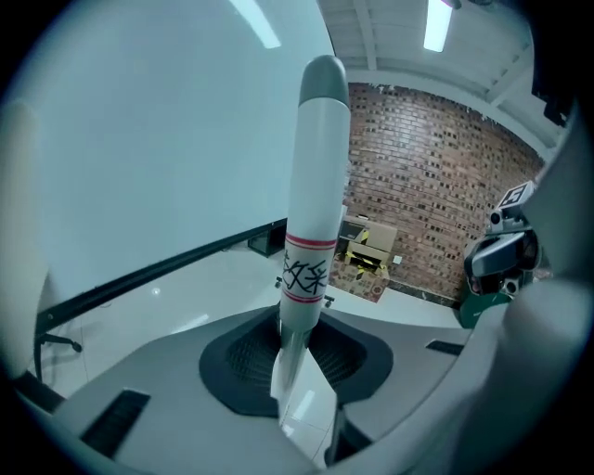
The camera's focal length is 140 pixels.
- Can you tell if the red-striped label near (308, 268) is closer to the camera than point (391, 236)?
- Yep
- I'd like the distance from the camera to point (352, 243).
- 1.3 meters, roughly.
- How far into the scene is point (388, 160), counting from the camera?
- 1.3 meters.
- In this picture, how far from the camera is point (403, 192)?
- 1.3 meters.
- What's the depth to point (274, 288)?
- Around 1.3 meters.
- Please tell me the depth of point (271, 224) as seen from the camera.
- Roughly 0.4 meters.
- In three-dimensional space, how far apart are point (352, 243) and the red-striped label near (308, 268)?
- Estimated: 1.4 meters.
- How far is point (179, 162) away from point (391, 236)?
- The distance is about 1.5 meters.
